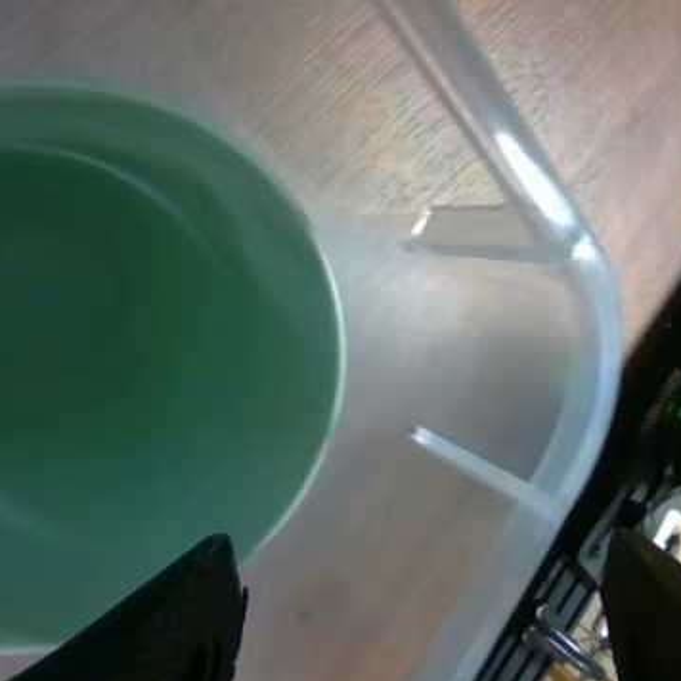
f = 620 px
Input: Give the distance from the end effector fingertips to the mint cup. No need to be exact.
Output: Roughly 5 inches
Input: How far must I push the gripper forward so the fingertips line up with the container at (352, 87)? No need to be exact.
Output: Roughly 6 inches
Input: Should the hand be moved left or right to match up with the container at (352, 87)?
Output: Left
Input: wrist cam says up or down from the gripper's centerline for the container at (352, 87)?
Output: Up
